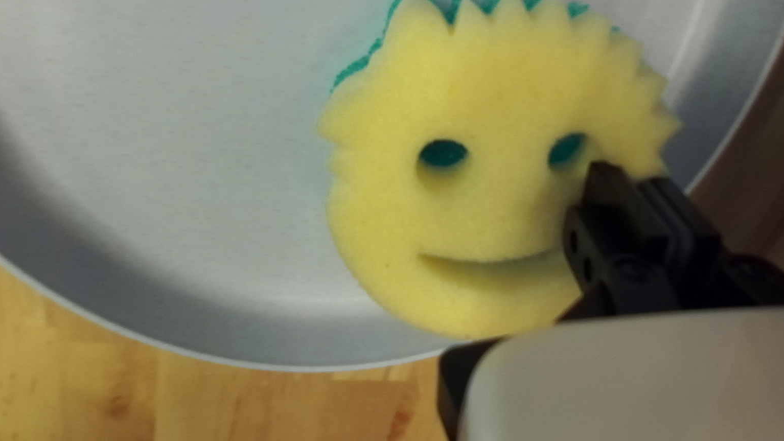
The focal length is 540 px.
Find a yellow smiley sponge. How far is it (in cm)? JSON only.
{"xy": [501, 90], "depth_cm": 13.6}
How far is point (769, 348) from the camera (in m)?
0.073
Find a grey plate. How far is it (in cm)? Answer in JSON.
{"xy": [129, 60], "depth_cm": 15.3}
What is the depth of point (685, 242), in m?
0.117
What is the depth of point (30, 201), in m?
0.162
